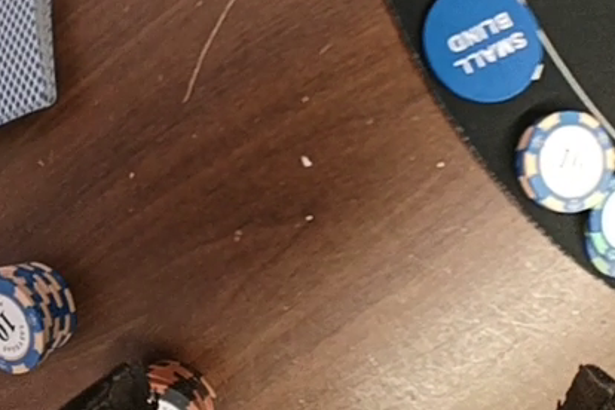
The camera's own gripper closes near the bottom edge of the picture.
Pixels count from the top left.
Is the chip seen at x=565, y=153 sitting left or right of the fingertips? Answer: Right.
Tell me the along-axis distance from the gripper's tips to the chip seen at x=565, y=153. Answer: 102 mm.
